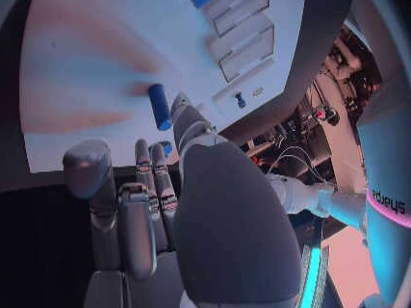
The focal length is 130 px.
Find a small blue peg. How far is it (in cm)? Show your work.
Pixel: (160, 106)
Edge pixels: (153, 84), (166, 130)
Size in pixels = sqrt((166 - 153)^2 + (130 - 84)^2) = 48 px
Physical size ≈ 4.5 cm
Distance = focal length * physical size / size in pixels = 130 * 4.5 / 48 = 12.2 cm
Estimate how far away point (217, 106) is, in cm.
21.7
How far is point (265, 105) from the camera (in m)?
0.31
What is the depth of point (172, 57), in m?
0.11
